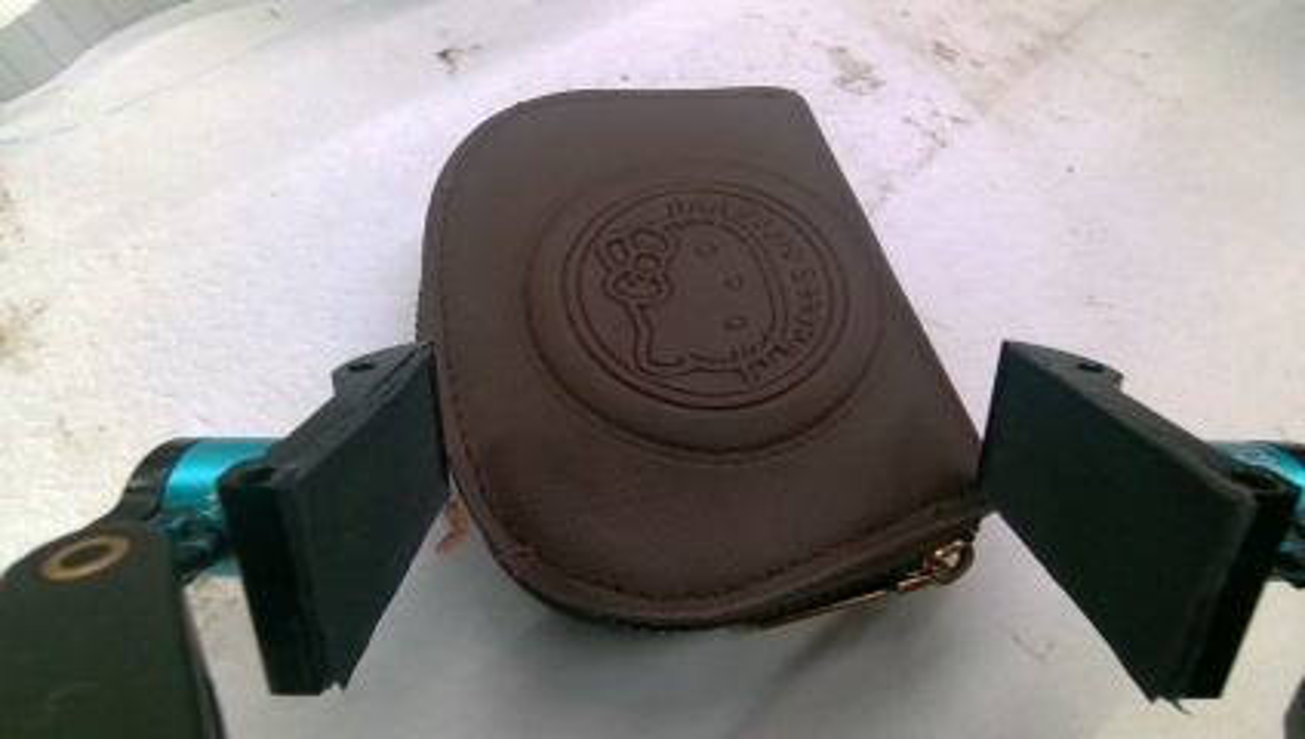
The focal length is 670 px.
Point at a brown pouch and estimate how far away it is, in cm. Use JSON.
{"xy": [712, 438], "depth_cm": 10.4}
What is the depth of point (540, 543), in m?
0.096
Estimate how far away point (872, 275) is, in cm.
12.0
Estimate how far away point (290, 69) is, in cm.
18.9
